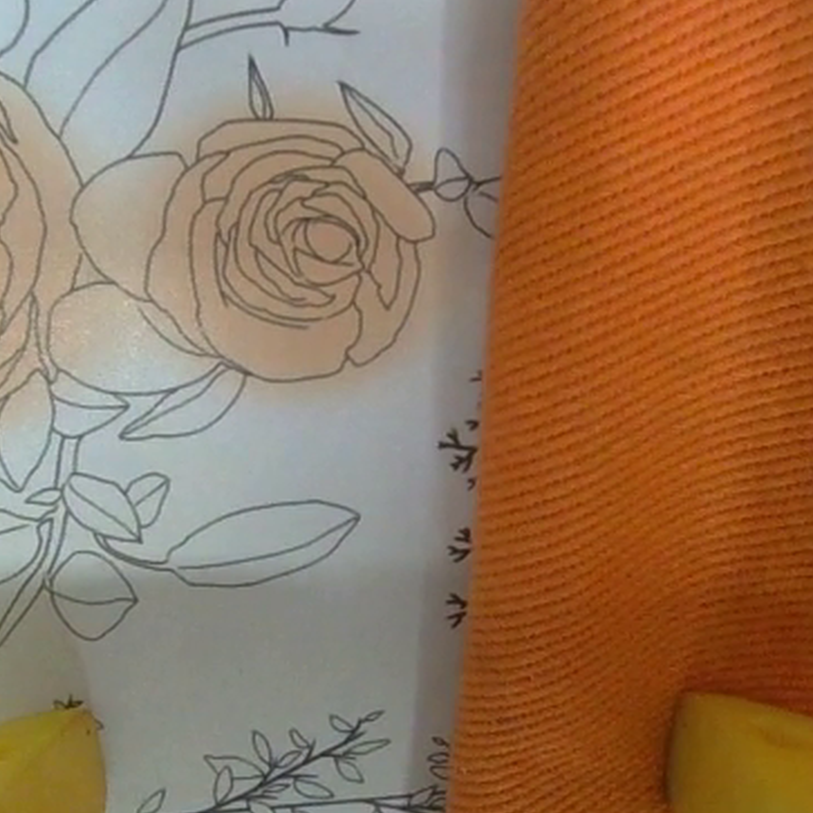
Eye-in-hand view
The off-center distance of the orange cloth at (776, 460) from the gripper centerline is 39 millimeters to the right.
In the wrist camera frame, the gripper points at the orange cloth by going up.
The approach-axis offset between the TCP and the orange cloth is 6 millimeters.
